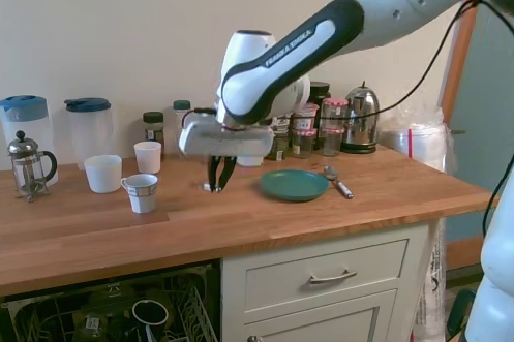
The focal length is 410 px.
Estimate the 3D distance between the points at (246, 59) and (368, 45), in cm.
22.7
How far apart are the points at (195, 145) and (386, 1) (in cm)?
42.4
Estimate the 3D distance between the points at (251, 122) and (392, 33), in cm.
23.7
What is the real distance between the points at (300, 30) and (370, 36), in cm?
9.5
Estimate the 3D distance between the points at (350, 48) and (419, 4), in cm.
9.5
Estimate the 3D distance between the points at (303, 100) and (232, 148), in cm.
19.1
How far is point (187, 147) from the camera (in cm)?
83.5
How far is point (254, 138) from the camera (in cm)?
87.4
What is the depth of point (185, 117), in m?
0.81
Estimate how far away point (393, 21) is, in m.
0.55
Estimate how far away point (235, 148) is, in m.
0.87
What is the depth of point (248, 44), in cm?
73.2
